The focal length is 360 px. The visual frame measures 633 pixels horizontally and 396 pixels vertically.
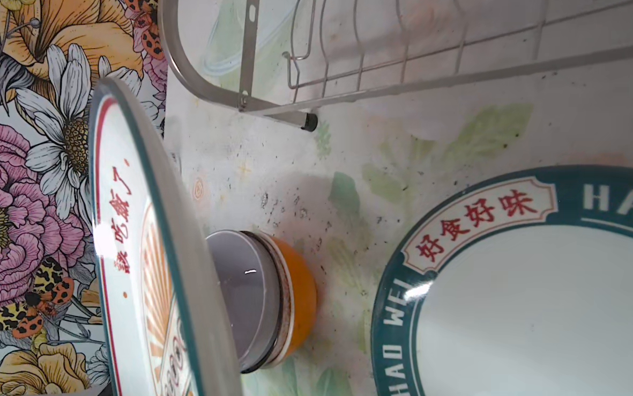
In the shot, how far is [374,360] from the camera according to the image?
254 millimetres

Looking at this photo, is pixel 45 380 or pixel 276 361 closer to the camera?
pixel 276 361

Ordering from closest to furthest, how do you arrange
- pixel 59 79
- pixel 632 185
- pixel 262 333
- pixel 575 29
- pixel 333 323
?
1. pixel 632 185
2. pixel 575 29
3. pixel 262 333
4. pixel 333 323
5. pixel 59 79

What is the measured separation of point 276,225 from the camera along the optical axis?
0.396m

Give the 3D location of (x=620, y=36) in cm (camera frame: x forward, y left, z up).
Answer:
(20.5, -14.0, 7.0)

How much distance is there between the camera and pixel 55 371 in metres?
0.633

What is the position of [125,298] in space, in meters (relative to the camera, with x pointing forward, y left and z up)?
(0.191, 0.112, -0.055)

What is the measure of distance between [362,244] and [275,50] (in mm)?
235

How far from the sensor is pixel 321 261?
1.117 feet

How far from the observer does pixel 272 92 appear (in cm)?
41.4

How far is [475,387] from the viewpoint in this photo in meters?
0.219

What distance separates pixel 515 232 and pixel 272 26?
331 mm

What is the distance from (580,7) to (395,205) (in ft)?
0.456

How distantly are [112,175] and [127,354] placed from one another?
10.7 centimetres

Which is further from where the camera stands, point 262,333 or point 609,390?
point 262,333

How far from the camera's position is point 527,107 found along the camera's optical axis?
230 millimetres

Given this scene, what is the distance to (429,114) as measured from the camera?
0.898 ft

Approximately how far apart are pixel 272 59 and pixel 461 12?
0.215 meters

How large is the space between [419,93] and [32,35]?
656 millimetres

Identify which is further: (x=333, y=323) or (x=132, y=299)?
(x=333, y=323)

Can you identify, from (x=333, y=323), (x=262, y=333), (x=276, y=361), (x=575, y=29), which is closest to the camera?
(x=575, y=29)

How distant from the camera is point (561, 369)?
0.626 feet

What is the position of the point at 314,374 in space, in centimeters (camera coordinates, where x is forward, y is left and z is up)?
(33.9, 0.4, -16.0)
